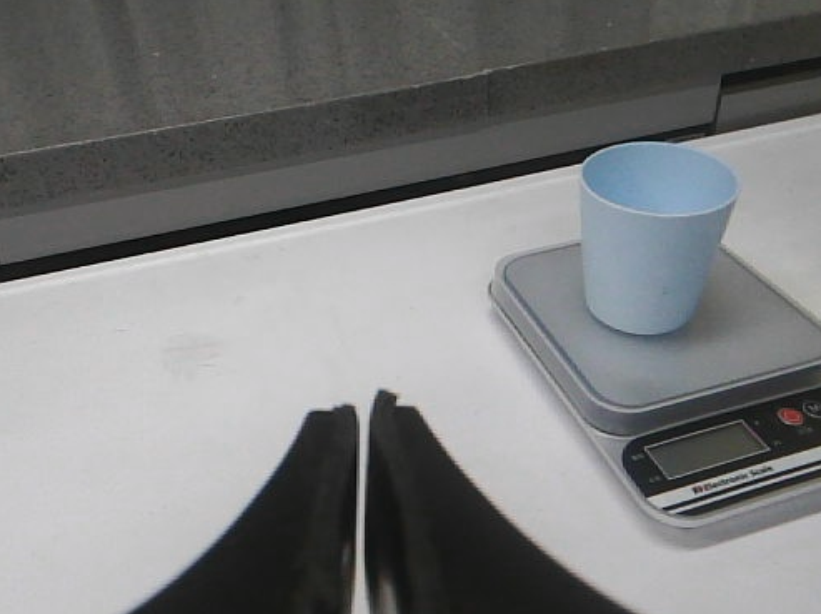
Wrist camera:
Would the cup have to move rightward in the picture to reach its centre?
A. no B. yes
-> A
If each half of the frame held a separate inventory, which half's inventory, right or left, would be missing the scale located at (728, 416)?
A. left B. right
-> A
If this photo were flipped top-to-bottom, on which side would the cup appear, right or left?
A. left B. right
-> B
